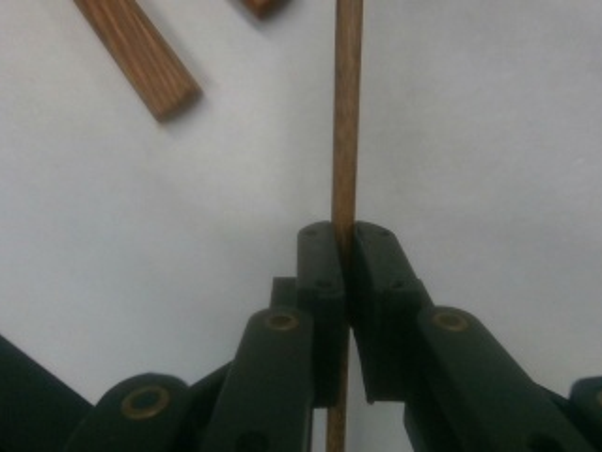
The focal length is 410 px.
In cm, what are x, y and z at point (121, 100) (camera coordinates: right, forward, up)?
(-5.9, 13.4, 4.1)

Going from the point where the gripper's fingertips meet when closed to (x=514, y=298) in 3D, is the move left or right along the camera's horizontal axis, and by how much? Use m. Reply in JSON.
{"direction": "right", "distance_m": 0.056}

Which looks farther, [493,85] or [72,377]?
[72,377]

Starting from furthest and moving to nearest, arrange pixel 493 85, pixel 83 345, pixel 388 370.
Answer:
pixel 83 345
pixel 493 85
pixel 388 370

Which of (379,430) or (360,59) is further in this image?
(379,430)

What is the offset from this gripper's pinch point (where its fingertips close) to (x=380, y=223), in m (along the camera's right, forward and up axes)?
(0.015, 0.016, 0.007)

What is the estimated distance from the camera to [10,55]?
0.449ft

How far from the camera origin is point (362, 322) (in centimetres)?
8.1

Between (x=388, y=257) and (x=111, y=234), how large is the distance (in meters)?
0.10

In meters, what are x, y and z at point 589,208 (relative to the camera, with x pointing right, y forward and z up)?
(0.086, 0.120, 0.005)

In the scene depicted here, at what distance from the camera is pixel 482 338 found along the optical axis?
6.4 cm

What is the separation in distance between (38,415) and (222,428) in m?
0.14

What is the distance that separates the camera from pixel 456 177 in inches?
4.87

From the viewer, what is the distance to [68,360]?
0.14 meters

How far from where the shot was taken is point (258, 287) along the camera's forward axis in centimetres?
13.4

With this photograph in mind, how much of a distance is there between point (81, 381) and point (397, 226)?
0.12 m

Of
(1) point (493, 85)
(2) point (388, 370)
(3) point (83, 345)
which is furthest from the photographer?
(3) point (83, 345)

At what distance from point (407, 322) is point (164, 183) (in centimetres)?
9.4

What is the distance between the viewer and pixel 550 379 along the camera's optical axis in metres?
0.12

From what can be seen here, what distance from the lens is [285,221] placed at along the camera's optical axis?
131 millimetres

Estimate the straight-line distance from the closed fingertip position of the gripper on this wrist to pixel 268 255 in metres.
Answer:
0.03

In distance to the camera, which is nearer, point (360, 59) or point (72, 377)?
point (360, 59)

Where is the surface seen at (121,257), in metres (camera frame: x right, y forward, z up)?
(-0.060, 0.138, -0.010)

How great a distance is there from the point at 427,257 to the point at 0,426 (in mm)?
161

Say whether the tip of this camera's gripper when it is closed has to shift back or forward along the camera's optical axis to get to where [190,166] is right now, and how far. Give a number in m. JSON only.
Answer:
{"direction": "forward", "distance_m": 0.021}

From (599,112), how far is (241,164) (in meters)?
0.11

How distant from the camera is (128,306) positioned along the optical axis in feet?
0.46
